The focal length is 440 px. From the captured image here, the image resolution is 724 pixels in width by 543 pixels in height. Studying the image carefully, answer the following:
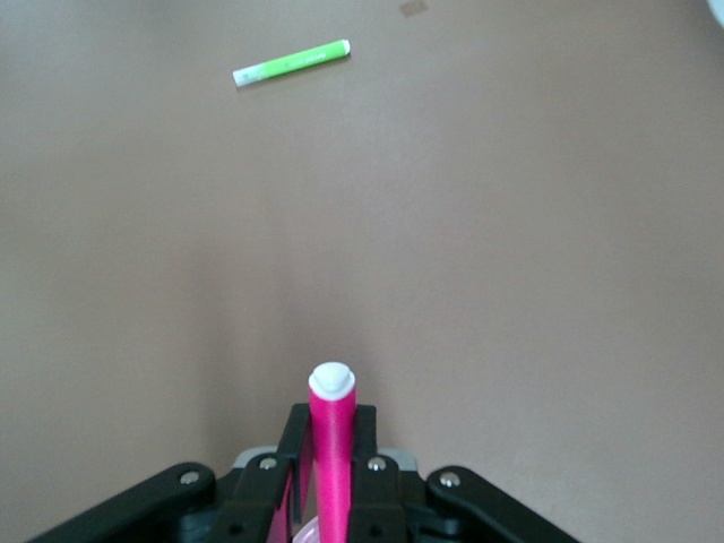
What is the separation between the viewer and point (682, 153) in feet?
1.261

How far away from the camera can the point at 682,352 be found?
1.031 ft

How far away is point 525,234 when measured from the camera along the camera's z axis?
367mm

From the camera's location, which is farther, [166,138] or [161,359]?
[166,138]

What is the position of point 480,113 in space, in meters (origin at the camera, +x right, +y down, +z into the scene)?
(0.113, -0.157, 0.428)

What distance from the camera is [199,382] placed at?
0.344m

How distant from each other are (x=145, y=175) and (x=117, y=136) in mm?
74

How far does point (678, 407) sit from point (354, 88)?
401 mm

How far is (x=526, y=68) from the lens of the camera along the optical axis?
0.448 metres

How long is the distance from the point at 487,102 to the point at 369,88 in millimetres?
122

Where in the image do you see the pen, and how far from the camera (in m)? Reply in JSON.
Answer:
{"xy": [334, 454], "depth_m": 0.145}

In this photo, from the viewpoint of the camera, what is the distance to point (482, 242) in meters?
0.369

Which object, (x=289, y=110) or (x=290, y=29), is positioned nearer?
(x=289, y=110)

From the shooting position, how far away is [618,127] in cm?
40.4

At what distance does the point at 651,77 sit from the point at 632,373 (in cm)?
30.0

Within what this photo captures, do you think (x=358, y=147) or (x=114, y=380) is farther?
(x=358, y=147)

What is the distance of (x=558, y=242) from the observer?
361mm

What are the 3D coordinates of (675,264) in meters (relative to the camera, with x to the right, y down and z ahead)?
(0.246, -0.007, 0.342)
